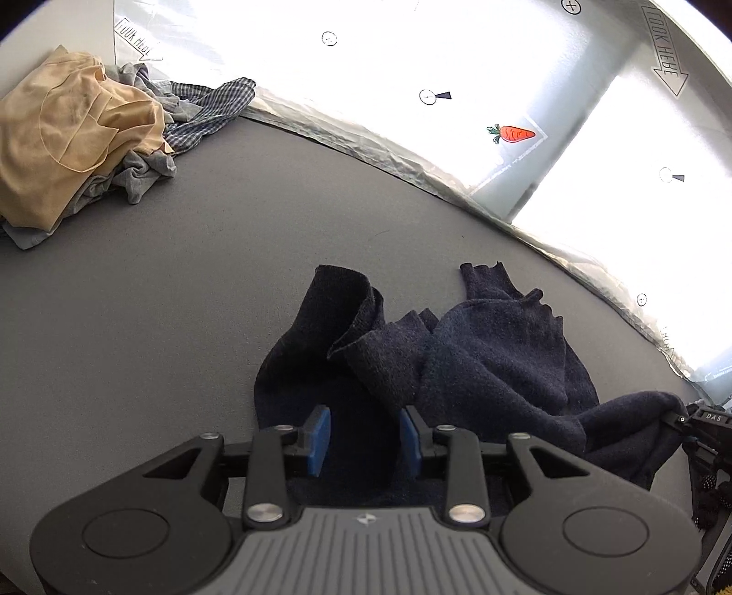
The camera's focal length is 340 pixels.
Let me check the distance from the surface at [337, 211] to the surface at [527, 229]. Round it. That's roughly 34 cm.
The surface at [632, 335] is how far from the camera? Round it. Close to 54 cm.
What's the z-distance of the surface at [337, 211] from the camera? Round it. The depth is 44 cm.
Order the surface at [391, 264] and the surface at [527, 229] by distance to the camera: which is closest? The nearer one is the surface at [391, 264].
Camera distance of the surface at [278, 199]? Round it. The depth is 42 cm.
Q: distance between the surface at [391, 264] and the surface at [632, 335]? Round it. Roughly 54 cm in a straight line.
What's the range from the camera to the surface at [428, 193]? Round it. It's roughly 54 cm from the lens.
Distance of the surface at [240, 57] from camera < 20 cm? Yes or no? No
